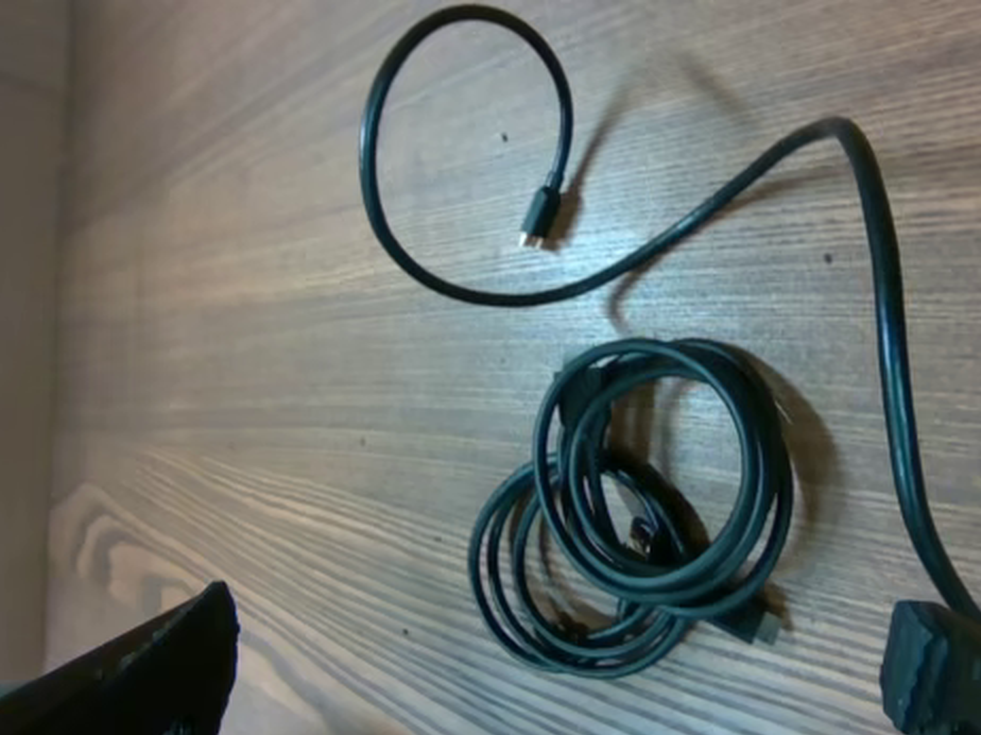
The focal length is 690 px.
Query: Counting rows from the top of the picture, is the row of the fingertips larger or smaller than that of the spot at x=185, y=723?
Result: smaller
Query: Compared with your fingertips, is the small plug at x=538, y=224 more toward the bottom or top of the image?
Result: top
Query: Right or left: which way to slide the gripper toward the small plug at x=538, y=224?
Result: left
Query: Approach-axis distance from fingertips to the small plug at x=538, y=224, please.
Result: around 23.5 cm
